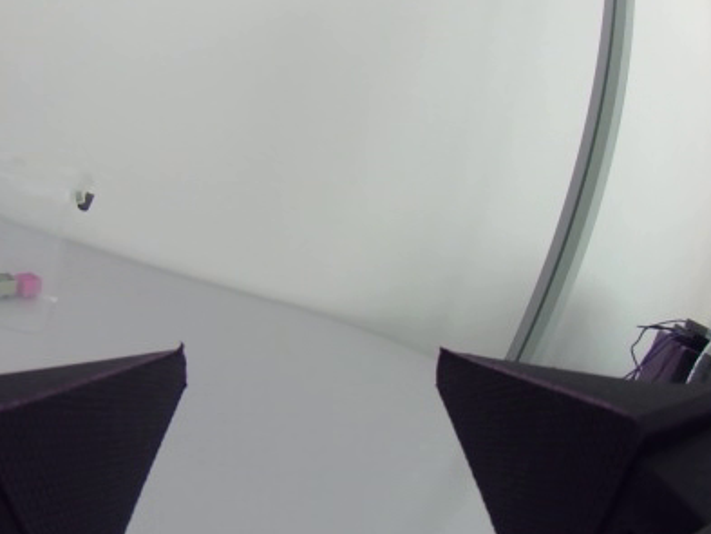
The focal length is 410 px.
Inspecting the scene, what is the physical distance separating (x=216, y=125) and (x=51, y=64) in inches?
15.21

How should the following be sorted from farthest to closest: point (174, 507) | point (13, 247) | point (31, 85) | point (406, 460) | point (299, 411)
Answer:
point (31, 85) → point (299, 411) → point (406, 460) → point (13, 247) → point (174, 507)

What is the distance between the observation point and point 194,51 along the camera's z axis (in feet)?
2.13

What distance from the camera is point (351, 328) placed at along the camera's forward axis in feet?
2.63

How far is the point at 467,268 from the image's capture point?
89.5cm

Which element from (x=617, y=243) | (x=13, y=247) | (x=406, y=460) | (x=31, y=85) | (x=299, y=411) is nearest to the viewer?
(x=13, y=247)

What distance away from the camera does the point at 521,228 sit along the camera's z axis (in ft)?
2.97

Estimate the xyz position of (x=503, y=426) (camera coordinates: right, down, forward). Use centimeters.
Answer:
(3.0, 3.1, 7.4)

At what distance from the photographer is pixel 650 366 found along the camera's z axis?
2.739ft

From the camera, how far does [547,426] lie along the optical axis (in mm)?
61

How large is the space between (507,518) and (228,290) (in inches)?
29.45

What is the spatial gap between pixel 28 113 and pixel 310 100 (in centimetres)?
58.4

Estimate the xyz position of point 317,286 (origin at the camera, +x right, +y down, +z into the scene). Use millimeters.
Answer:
(-76, 40, 823)

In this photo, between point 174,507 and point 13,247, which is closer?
point 174,507

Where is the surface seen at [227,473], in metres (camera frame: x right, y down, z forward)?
(-0.106, 0.178, 0.308)

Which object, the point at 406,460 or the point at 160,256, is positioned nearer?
the point at 406,460

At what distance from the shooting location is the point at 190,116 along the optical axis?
0.68m

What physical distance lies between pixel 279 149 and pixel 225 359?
41.3 centimetres

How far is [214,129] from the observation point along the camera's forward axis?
0.70 metres

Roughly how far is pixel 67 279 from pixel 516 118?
3.055 ft

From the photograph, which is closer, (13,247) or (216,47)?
(13,247)

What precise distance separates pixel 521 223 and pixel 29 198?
3.025ft

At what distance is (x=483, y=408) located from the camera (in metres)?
0.08
